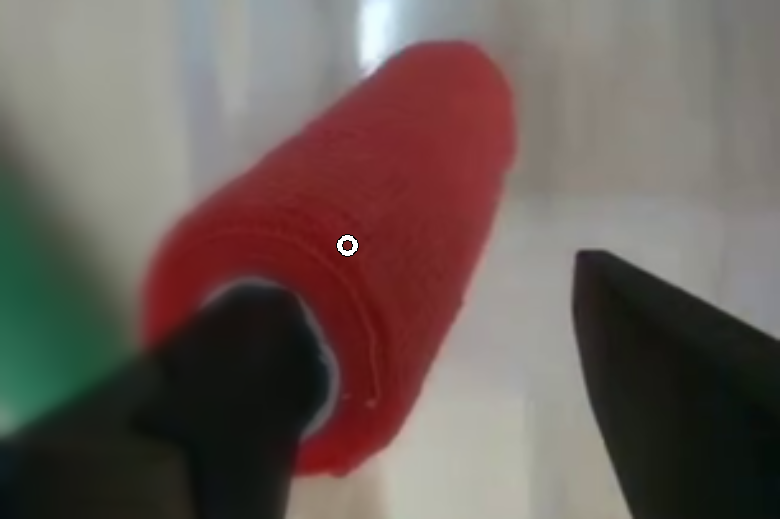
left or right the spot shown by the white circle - left
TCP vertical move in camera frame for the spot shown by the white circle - up
